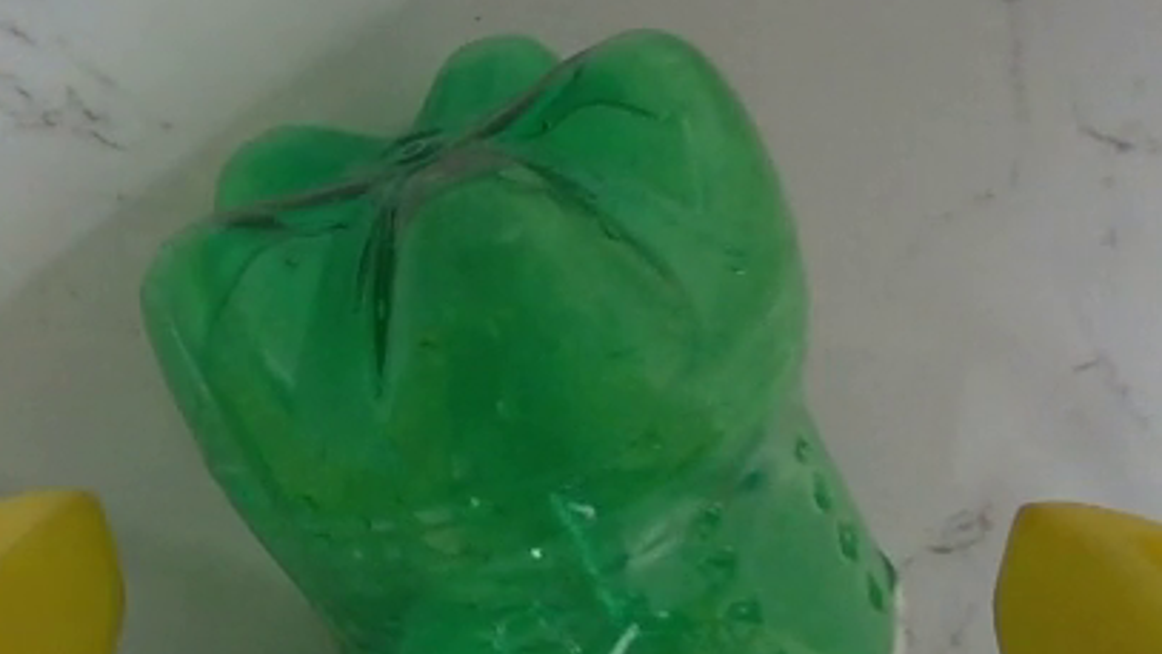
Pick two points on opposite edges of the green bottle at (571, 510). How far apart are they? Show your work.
Real size ≈ 5.2 cm
Opposite edges: (299, 590), (820, 439)
Apparent size = √((820 − 299)² + (590 − 439)²) = 542 px
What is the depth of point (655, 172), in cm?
9.8
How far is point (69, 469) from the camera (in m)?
0.131
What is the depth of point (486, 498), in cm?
9.2
